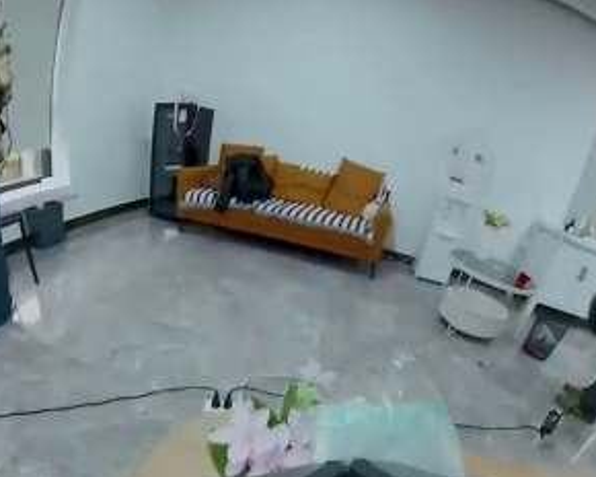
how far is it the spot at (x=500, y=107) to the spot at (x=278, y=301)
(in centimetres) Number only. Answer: 246.7
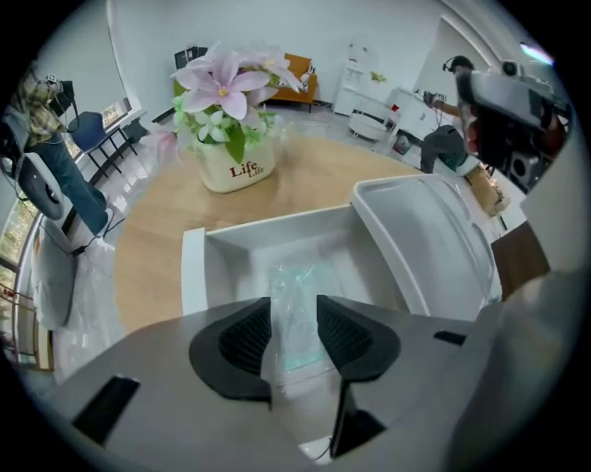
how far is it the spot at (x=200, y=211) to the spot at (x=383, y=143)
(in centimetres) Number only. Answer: 221.8
